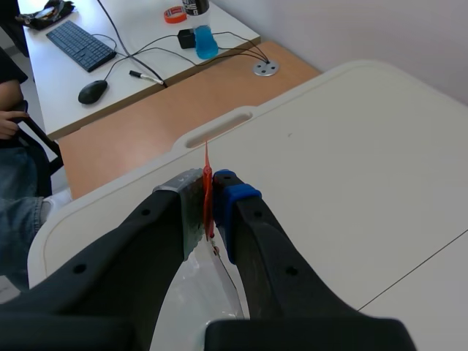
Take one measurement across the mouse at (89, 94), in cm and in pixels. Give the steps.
Actual size ≈ 9.8 cm
Opposite edges: (81, 102), (104, 80)
Size in the image = √((104 − 81)² + (102 − 80)²) = 32 px
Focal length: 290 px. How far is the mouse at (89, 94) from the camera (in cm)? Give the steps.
Depth = focal length × actual size / size in the image = 290 × 9.8 / 32 = 88.8 cm
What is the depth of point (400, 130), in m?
0.353
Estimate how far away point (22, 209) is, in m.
0.853
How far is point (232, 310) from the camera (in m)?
0.260
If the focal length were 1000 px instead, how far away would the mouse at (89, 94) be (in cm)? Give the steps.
Depth = focal length × actual size / size in the image = 1000 × 9.8 / 32 = 306.2 cm
